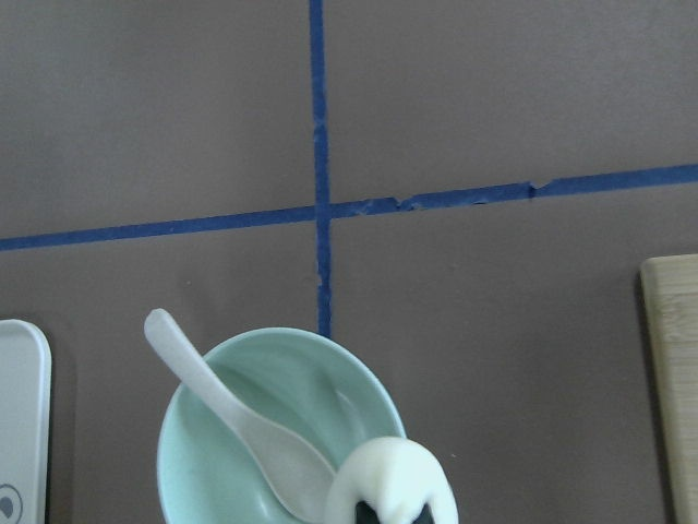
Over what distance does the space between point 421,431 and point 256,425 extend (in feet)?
0.305

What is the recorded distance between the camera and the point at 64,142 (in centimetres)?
40.2

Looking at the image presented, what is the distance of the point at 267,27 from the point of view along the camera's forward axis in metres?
0.362

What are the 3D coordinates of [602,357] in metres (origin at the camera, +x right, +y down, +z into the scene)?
(0.133, 0.051, 0.266)

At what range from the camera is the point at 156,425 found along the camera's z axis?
339 mm

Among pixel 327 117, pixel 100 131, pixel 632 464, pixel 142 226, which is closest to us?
pixel 632 464

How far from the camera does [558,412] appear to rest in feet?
0.882

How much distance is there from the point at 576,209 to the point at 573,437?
0.123 m

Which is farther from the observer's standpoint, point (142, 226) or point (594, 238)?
point (142, 226)

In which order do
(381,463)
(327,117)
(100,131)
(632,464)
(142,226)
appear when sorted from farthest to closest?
(100,131)
(142,226)
(327,117)
(632,464)
(381,463)

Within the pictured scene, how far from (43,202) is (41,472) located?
20.2cm

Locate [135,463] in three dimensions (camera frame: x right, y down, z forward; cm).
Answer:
(-14.4, 13.7, 33.9)

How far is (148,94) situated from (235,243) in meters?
0.144

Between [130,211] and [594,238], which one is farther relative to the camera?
[130,211]

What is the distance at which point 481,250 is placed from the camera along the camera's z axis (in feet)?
0.965

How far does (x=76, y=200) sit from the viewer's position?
0.389m

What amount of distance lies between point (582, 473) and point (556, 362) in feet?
0.186

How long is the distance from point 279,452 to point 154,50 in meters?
0.312

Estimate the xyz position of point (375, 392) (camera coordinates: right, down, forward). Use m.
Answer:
(0.012, 0.063, 0.242)

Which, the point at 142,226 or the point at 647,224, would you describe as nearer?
the point at 647,224

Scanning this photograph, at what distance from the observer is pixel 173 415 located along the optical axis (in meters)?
0.275

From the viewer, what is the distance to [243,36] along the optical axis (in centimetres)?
36.7

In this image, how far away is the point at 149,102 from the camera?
1.255 ft
